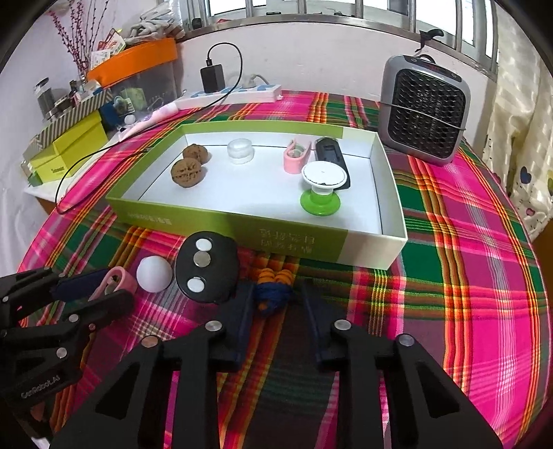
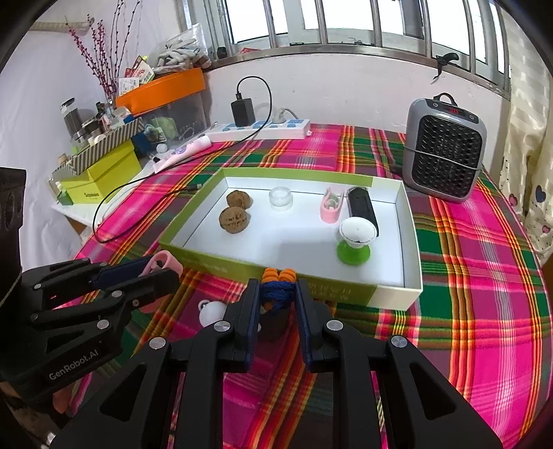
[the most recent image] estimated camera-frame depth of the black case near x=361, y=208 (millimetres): 208
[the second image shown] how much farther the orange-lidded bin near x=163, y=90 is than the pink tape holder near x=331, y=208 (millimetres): 158
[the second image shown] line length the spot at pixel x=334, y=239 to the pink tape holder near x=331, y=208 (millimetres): 39
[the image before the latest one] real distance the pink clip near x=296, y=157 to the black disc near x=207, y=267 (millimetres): 137
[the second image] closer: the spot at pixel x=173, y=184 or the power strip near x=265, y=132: spot at pixel x=173, y=184
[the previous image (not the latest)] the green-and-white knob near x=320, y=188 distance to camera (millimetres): 149
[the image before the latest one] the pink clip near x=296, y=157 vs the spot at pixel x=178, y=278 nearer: spot at pixel x=178, y=278
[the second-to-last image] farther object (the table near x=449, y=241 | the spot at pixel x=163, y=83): spot at pixel x=163, y=83
